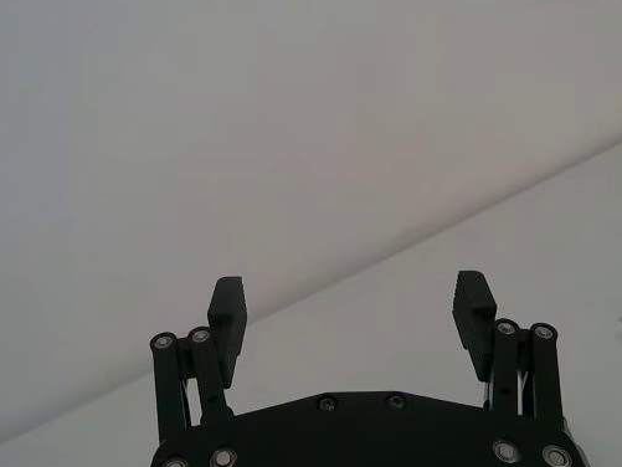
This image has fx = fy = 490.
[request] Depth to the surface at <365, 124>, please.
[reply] 0.439 m.
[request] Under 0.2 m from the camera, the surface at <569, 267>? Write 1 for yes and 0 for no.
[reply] 0
